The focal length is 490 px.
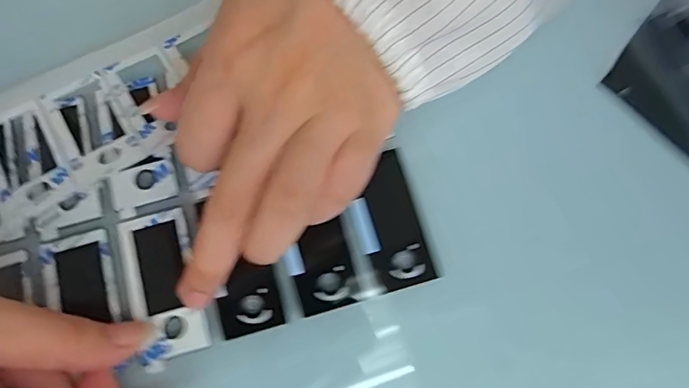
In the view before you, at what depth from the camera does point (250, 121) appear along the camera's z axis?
164mm

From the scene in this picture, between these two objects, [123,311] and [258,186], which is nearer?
[258,186]

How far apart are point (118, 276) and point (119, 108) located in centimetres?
7.2

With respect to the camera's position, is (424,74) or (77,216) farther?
(77,216)

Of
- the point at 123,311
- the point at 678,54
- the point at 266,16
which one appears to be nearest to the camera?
the point at 266,16

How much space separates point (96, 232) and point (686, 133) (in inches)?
10.41

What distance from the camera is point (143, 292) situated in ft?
0.66

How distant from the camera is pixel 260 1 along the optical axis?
162 mm

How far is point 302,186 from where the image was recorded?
159 mm

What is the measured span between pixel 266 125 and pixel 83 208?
0.10 metres

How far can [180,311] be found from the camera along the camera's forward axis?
0.20 meters

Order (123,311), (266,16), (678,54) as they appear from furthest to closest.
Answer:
1. (678,54)
2. (123,311)
3. (266,16)

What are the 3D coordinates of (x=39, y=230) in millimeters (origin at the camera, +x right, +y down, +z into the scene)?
(-129, 15, 207)

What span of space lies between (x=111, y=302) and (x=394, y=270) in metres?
0.12

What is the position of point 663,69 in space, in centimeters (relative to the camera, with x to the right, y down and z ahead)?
(15.1, -5.9, 23.1)

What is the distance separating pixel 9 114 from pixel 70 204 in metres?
0.05

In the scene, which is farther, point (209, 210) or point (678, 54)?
point (678, 54)

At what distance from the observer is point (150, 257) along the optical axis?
205 millimetres

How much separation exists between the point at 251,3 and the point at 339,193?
70 millimetres

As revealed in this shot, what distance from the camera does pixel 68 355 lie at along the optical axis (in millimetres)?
168

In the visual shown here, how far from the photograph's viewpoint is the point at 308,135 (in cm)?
16.4

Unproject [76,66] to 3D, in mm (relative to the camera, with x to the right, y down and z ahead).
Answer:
(-122, -58, 222)

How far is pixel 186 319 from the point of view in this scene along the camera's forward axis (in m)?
0.20
